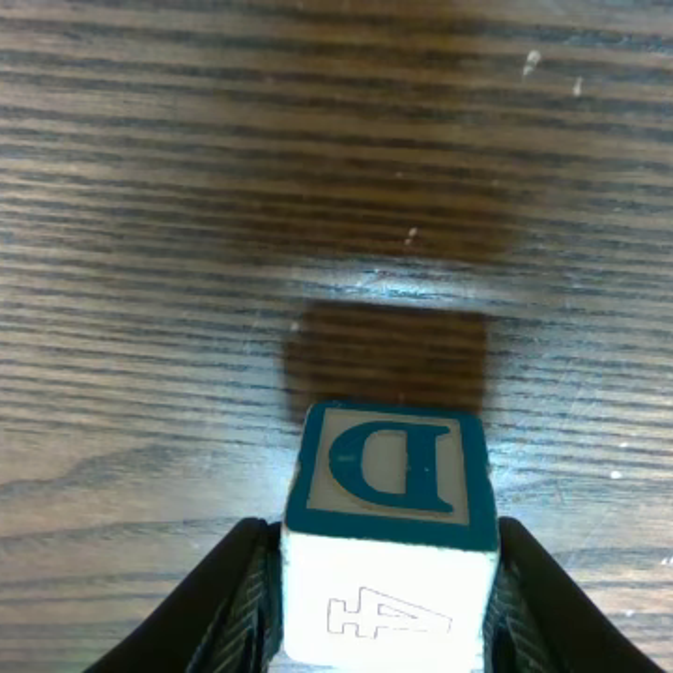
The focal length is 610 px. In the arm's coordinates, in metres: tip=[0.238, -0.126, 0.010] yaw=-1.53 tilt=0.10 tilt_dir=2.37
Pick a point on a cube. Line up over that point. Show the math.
Cube: pixel (389, 539)
Where the gripper would land: (360, 552)
Offset right in the image ≈ 0.005 m
Offset up in the image ≈ 0.014 m
Image right, in the arm's axes = (cos(yaw), sin(yaw)) = (cos(-1.53), sin(-1.53)) = (0.041, -0.999)
Image up, in the arm's axes = (-sin(yaw), cos(yaw)) = (0.999, 0.041)
Move = offset right * image right + offset up * image up = 0.005 * (0.041, -0.999) + 0.014 * (0.999, 0.041) = (0.014, -0.004) m
Target = tip + move = (0.238, -0.126) + (0.014, -0.004) = (0.252, -0.130) m
Distance to move = sqrt(0.014^2 + (-0.004)^2) = 0.015 m
Lined up already (within 0.02 m)? 0.015 < 0.02, so yes
